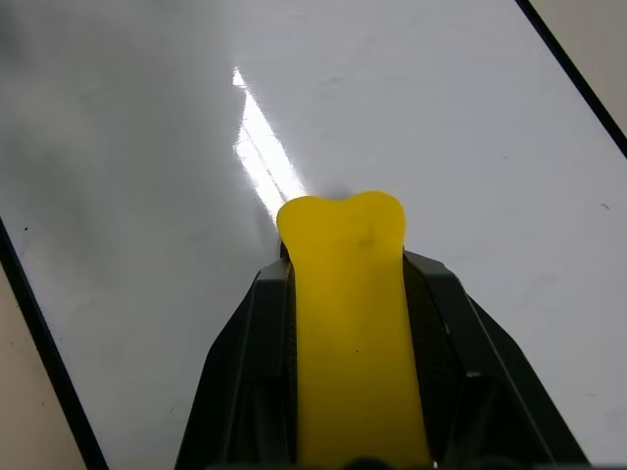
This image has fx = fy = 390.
How far from the camera would you say the dark underside at (351, 323) is? Answer in a sentence. The dark underside at (351, 323) sits 3.3 in from the camera.
Can you tell how far pixel (57, 257) is from the camera? Answer in a sentence. The estimated depth of pixel (57, 257) from the camera is 4.1 in.
Find the real distance, not the image one, between the dark underside at (351, 323) and pixel (84, 252). Answer in a sentence. The actual distance between the dark underside at (351, 323) and pixel (84, 252) is close to 3.0 in.
Is pixel (84, 252) nearer to the camera than pixel (299, 65), or the other way round? Answer in a sentence. Between pixel (299, 65) and pixel (84, 252), the one more in the foreground is pixel (84, 252).
distance camera pixel (184, 211)
Answer in a sentence. The camera is separated from pixel (184, 211) by 4.4 in.
In the actual world, pixel (308, 121) is how far from pixel (184, 211)? Answer in a sentence. The estimated distance from pixel (184, 211) to pixel (308, 121) is 1.9 in.
